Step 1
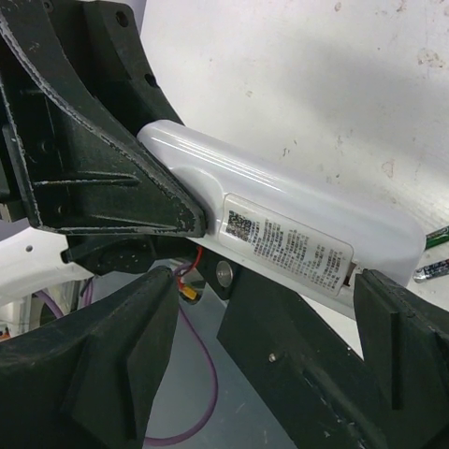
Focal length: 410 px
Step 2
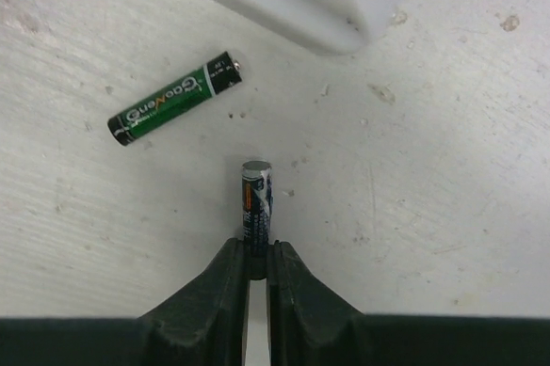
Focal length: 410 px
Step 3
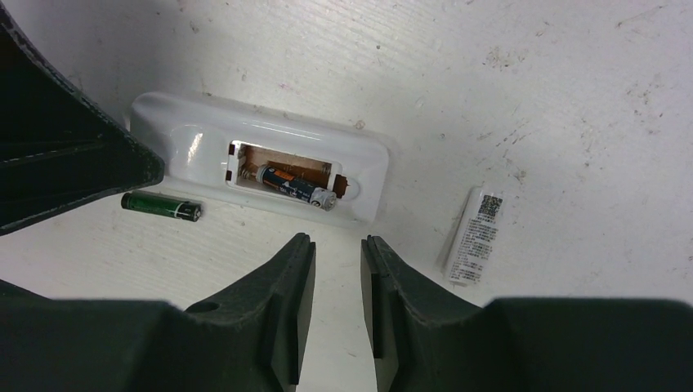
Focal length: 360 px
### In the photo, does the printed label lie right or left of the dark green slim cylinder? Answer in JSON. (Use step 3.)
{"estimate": "right"}

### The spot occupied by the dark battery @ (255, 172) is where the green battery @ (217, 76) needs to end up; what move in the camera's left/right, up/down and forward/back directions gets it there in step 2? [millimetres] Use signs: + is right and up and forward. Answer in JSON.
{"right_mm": 11, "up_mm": -27, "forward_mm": 11}

